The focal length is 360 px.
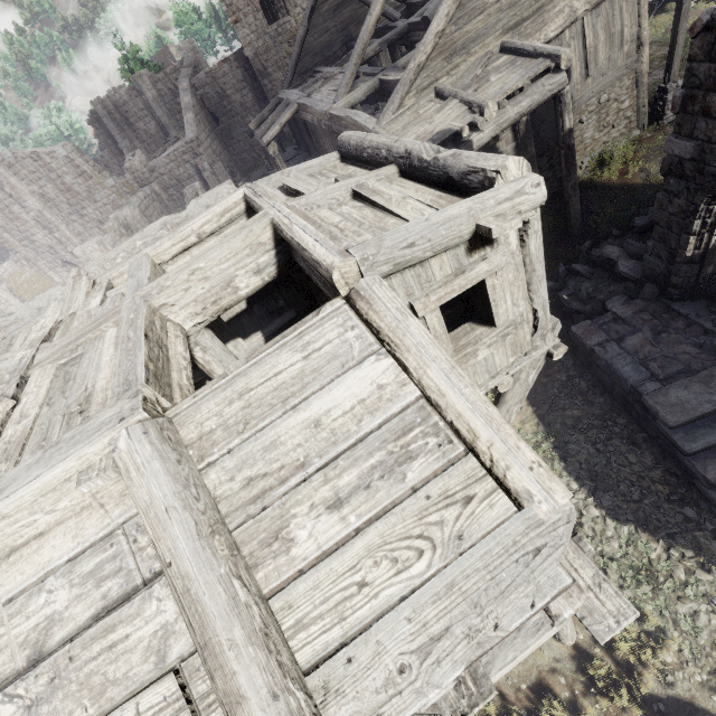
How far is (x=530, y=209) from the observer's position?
4.11 meters

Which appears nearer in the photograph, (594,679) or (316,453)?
(316,453)

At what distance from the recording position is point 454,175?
4.44 metres

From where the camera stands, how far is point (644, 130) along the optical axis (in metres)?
13.8

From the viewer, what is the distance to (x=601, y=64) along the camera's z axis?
1187 centimetres

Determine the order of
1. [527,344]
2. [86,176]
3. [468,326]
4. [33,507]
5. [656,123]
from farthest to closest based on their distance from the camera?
[86,176] → [656,123] → [527,344] → [468,326] → [33,507]

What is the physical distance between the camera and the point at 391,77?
12875 millimetres

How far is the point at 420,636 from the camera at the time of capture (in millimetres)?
2545

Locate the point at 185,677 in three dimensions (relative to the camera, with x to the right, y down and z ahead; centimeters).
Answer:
(-129, 239, 268)

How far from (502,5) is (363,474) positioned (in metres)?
13.5

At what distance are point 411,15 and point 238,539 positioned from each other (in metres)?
27.6

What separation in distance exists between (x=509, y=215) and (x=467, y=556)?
3309 millimetres

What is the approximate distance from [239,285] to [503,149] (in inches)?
451

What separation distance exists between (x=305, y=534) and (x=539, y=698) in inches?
310

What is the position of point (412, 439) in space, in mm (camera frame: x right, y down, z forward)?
(454, 679, 2996)

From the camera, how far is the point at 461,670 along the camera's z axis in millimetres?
2449

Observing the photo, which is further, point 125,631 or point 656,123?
point 656,123

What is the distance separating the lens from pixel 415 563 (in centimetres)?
272

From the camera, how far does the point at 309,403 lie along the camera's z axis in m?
3.20

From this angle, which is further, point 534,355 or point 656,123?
point 656,123

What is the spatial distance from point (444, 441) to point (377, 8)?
16.1 meters

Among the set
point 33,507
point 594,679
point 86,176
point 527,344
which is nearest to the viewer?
point 33,507

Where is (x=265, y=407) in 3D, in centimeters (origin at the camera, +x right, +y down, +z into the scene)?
(-83, 45, 323)
